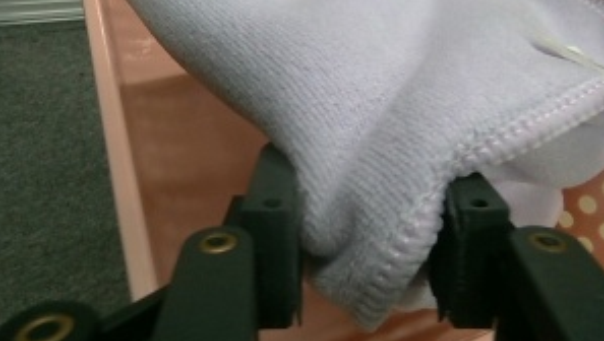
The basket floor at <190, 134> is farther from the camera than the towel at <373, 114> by 13.9 cm.
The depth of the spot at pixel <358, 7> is 12.4 cm.
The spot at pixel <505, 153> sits 9.0 cm from the camera.
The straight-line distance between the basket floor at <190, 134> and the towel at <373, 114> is 15.7 cm.
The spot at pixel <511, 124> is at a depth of 9.0 cm.
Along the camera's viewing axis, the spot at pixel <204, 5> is 12.4 cm out.
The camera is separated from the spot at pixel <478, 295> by 7.8 cm.
